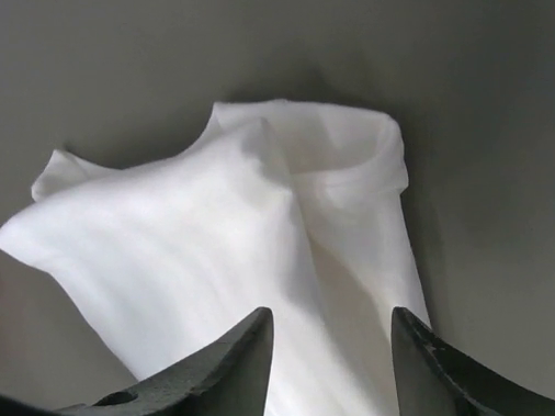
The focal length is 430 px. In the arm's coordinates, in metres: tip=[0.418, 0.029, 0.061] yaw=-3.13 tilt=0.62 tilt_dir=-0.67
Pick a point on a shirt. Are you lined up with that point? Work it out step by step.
Shirt: pixel (244, 255)
Spot straight below the gripper: (371, 274)
Gap right in the picture ≈ -0.048 m
Gap up in the picture ≈ 0.007 m
Picture right, in the arm's axes = (cos(yaw), sin(yaw)) = (cos(-3.13), sin(-3.13)) = (-1.000, -0.012)
Picture up, in the arm's axes = (-sin(yaw), cos(yaw)) = (0.012, -1.000)
Move = gap right × picture right + gap up × picture up = -0.048 × (-1.000, -0.012) + 0.007 × (0.012, -1.000) = (0.048, -0.006) m
Target = tip + move = (0.418, 0.029) + (0.048, -0.006) = (0.466, 0.023) m
Length of the move = √(0.048² + (-0.006)²) = 0.048 m
Lined up (within 0.02 m)? 0.048 ≥ 0.02, so no
